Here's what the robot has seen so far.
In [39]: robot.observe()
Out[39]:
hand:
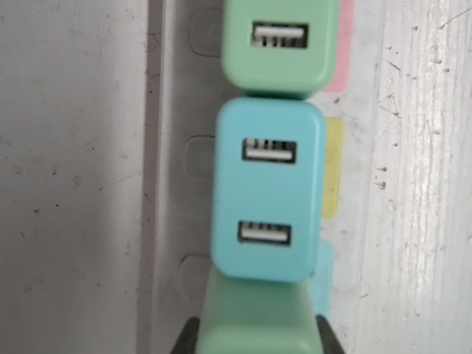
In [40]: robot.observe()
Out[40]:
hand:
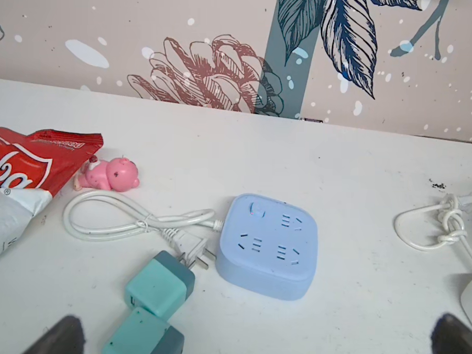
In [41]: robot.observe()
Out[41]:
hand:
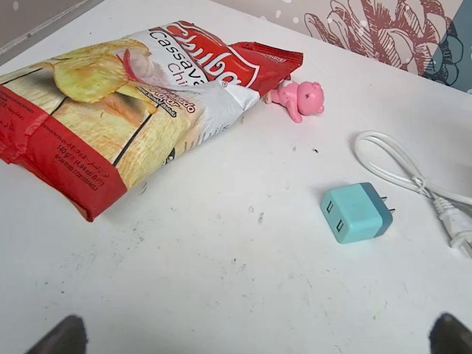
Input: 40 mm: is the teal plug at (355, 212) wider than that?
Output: yes
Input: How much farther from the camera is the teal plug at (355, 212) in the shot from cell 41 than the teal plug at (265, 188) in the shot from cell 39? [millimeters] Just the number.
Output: 209
